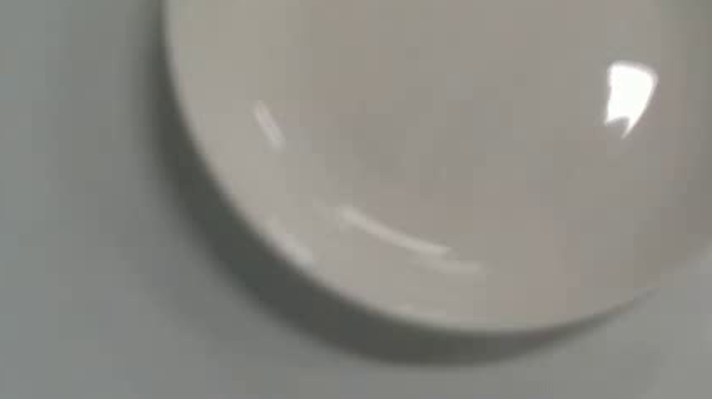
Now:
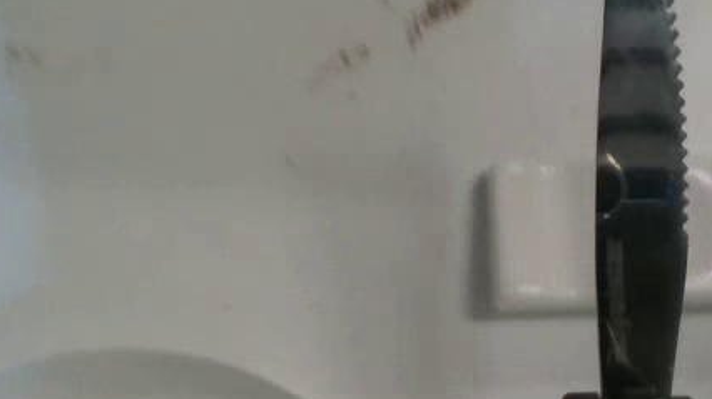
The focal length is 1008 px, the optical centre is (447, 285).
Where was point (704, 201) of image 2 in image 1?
out of view
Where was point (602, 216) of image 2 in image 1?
out of view
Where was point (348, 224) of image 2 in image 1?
out of view
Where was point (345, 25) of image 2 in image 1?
out of view
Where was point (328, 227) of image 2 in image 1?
out of view
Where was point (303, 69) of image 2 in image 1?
out of view
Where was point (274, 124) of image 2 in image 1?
out of view
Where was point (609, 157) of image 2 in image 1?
out of view
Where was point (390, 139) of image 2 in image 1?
out of view
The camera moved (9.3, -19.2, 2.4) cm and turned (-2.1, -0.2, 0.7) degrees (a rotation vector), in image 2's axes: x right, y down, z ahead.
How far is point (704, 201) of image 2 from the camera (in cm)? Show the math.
Match in image 1: out of view, so can't triangulate
Estimated depth ~ 29.3 cm
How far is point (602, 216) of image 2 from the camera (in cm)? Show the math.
Match in image 1: out of view, so can't triangulate
Estimated depth ~ 16.9 cm
